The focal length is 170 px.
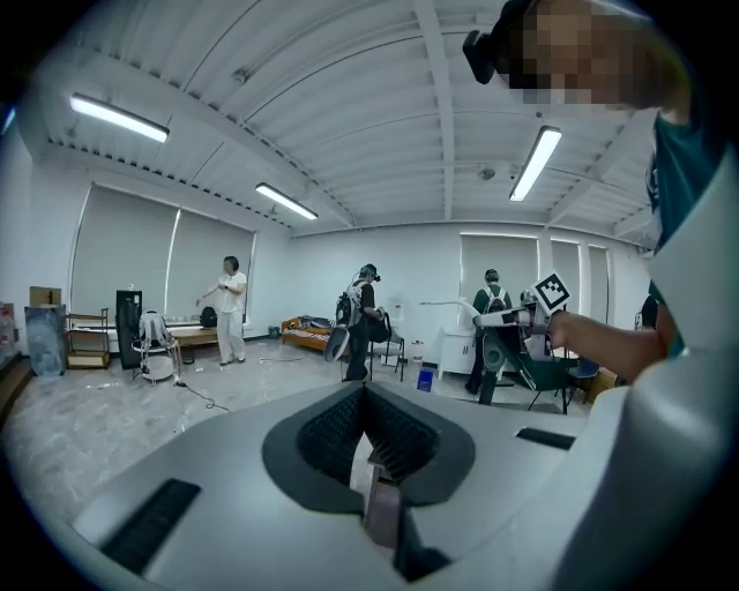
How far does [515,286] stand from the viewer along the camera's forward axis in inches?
113.65

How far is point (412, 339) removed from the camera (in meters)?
3.450

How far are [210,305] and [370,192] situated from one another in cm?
405.5

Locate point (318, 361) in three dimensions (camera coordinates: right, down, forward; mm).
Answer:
(-990, 1301, 3187)

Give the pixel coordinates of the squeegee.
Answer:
(450, 305)

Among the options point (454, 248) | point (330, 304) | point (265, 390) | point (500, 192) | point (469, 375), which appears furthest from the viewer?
point (330, 304)

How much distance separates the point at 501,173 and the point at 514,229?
1591 mm

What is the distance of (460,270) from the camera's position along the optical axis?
3210 mm

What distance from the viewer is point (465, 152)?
161.6cm

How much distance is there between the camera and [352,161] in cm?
202.1

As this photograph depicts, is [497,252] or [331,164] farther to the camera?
[497,252]

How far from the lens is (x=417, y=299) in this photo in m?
3.477

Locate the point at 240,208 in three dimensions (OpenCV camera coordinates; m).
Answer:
(-3.016, -2.045, 3.300)

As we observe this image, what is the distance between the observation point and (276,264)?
4517 mm

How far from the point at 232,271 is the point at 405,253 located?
3.256m

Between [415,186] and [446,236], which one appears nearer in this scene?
[415,186]

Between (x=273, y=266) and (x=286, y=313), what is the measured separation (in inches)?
55.47

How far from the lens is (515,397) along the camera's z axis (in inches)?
75.55
